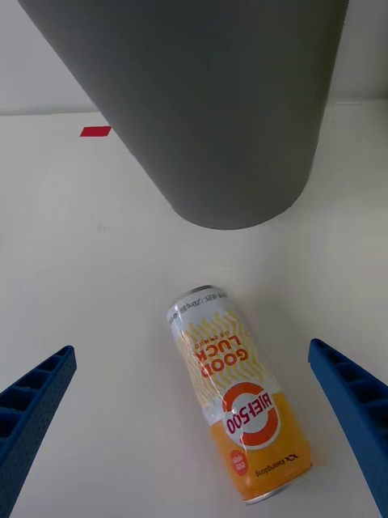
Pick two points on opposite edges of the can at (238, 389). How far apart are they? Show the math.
Physical size ≈ 5.2 cm
Edges: (201, 408), (271, 373)
Size in the image = √((271 − 201)² + (408 − 373)²) = 78 px
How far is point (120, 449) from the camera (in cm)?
24.7
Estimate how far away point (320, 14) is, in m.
0.149
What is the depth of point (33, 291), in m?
0.340
